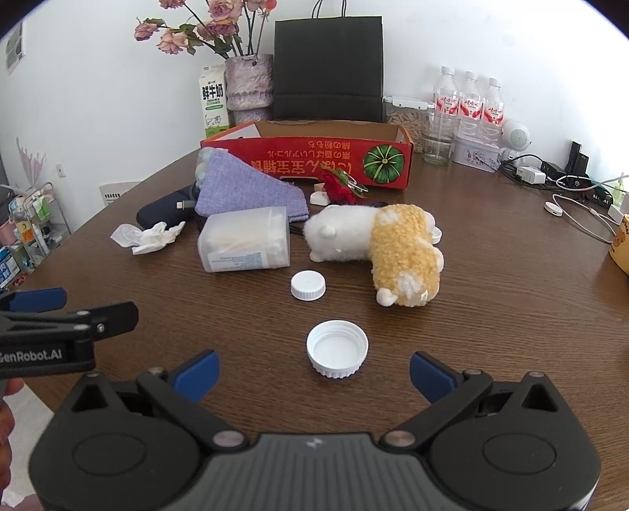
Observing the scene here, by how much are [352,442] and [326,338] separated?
14.7cm

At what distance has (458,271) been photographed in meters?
0.27

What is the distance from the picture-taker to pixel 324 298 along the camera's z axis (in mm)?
249

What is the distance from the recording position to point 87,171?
1015mm

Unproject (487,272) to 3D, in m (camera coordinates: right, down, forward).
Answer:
(0.181, -0.012, 0.272)

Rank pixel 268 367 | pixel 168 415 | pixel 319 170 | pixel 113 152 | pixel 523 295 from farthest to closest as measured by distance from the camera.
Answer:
pixel 113 152
pixel 319 170
pixel 523 295
pixel 268 367
pixel 168 415

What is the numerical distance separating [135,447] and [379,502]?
1.93 inches

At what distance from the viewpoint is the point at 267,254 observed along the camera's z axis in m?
0.26

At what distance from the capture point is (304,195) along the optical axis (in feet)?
1.33

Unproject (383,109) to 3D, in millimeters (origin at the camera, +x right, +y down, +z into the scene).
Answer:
(152, -392, 563)

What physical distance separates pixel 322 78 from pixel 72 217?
1623 millimetres

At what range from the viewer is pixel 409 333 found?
0.22 metres

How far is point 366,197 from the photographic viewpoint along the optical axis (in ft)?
1.30

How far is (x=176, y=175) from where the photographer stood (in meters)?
0.53

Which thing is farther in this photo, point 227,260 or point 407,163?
point 407,163

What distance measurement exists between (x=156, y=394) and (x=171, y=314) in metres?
0.19

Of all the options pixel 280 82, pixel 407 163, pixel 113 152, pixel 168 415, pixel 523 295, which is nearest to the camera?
pixel 168 415

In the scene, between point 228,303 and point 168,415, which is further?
point 228,303

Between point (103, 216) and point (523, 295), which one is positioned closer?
point (523, 295)

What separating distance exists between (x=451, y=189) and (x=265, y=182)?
305 millimetres

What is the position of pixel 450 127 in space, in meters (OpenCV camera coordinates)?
(0.295, -0.345, 0.528)

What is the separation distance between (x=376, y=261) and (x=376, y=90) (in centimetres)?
50.6

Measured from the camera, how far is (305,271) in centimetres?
26.1
